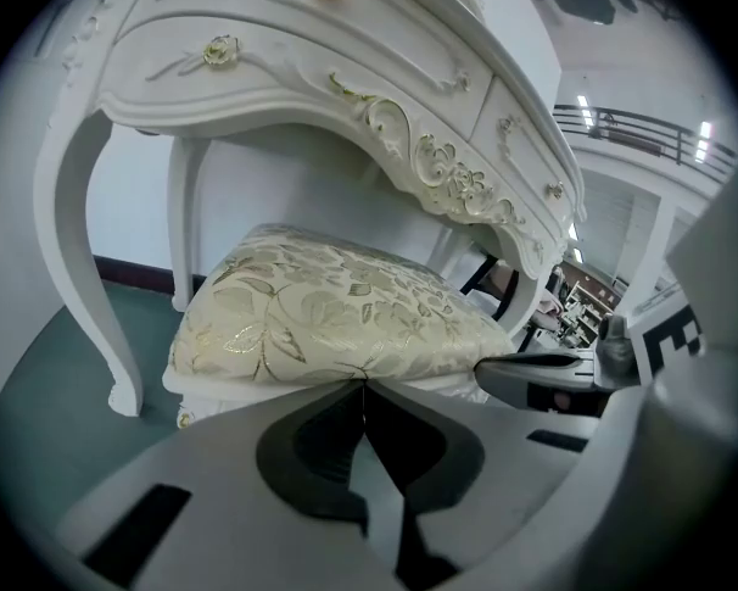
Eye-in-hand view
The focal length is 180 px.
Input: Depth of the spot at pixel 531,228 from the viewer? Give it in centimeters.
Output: 25.3
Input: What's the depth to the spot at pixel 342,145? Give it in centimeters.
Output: 44.3
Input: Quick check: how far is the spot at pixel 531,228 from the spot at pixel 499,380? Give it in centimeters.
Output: 28.9
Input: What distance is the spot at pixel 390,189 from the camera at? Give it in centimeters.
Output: 57.6
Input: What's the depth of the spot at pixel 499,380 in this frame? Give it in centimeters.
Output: 12.5
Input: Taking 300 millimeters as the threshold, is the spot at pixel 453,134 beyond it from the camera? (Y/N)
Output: N
